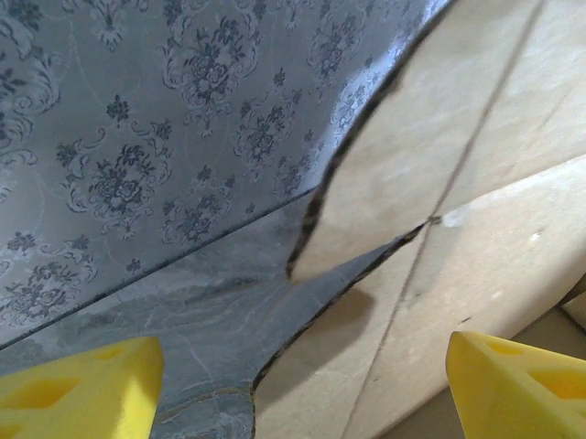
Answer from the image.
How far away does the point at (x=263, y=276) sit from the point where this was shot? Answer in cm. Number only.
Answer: 30.8
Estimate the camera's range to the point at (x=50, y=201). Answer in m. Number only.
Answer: 0.184
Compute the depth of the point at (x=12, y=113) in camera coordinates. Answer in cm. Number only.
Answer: 14.6
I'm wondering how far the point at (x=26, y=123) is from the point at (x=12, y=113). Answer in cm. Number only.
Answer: 0.7
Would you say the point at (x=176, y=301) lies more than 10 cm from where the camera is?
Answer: yep
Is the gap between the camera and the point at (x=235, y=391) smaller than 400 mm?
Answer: yep
